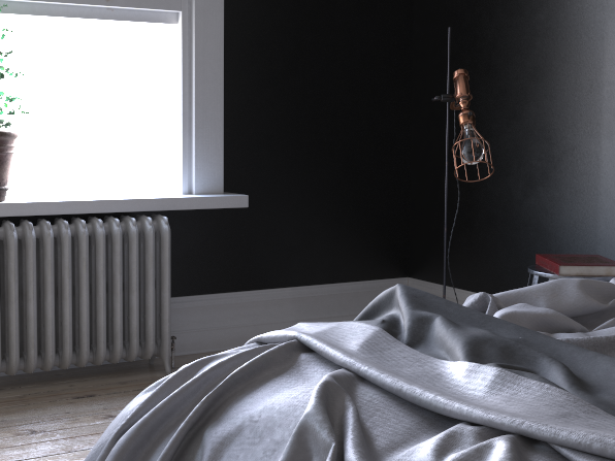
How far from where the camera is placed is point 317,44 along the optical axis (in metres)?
5.44

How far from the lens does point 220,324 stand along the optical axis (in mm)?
5257

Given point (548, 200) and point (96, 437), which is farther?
point (548, 200)

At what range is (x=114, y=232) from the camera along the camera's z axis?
4.51 metres

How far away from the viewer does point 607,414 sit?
5.90 feet

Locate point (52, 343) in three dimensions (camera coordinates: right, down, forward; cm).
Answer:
(-124, 55, 437)

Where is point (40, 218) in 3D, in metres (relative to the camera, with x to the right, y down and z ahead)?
(-1.39, -0.06, 4.67)

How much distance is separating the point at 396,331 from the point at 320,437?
686mm

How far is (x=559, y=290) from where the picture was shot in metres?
2.78

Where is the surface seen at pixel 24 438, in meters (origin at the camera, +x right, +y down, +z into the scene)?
(-1.16, 0.85, 3.69)

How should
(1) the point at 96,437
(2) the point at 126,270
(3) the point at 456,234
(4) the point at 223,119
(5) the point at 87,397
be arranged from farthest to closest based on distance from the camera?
(3) the point at 456,234 → (4) the point at 223,119 → (2) the point at 126,270 → (5) the point at 87,397 → (1) the point at 96,437

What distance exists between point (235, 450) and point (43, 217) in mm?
2931

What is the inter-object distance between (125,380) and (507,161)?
239cm

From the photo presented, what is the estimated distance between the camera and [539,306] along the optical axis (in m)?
2.76

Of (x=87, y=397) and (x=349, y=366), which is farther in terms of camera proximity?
(x=87, y=397)

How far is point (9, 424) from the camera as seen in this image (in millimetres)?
3863

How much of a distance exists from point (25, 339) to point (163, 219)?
2.99ft

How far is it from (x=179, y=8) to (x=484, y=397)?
3.43m

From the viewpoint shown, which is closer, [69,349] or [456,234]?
[69,349]

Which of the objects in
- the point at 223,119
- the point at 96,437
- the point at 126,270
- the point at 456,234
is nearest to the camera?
the point at 96,437

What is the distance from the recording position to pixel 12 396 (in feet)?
14.0

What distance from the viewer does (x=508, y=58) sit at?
510 cm

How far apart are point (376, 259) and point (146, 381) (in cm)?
184
